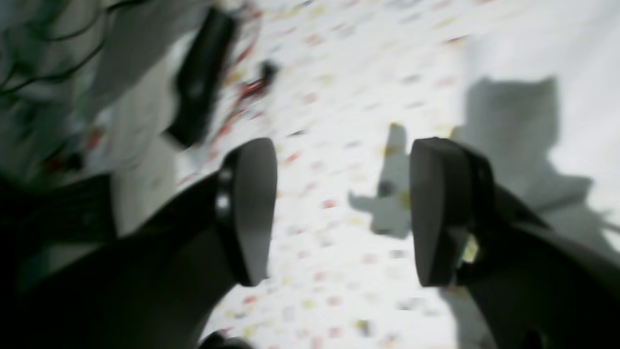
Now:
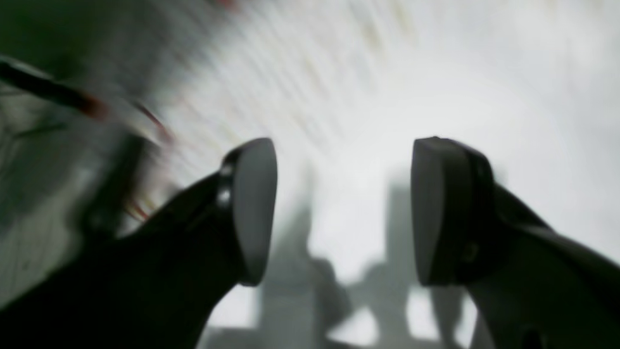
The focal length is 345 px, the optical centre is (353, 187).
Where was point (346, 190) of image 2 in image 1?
[438, 61]
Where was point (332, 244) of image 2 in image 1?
[419, 114]
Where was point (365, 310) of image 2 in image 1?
hidden
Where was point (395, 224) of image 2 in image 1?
[486, 96]
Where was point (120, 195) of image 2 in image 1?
[218, 65]
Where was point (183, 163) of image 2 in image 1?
[272, 34]
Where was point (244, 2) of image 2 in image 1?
out of view
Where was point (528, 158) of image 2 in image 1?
out of view
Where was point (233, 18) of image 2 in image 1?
out of view
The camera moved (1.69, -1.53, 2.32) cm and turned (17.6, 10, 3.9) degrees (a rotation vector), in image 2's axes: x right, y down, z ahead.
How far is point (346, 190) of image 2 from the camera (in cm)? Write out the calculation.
In image 1: (438, 61)
Lens distortion: small
Without the rotation = (438, 61) rotated by (-17.6, -10, -3.9) degrees = (368, 171)
Disparity in x = 368 - 346 = 22 px
Pixels from centre = 368 - 353 = 15 px
Depth = (focal length * move right - pixels from centre * move ahead) / disparity = (345 * 1.69 - 15 * 2.32) / 22 = (583.05 - 34.8) / 22 = 548.25 / 22 = 24.9 cm
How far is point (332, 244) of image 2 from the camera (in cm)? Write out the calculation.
In image 1: (419, 114)
Lens distortion: small
Without the rotation = (419, 114) rotated by (-17.6, -10, -3.9) degrees = (356, 220)
Disparity in x = 356 - 332 = 24 px
Pixels from centre = 356 - 353 = 3 px
Depth = (focal length * move right - pixels from centre * move ahead) / disparity = (345 * 1.69 - 3 * 2.32) / 24 = (583.05 - 6.96) / 24 = 576.09 / 24 = 24.0 cm
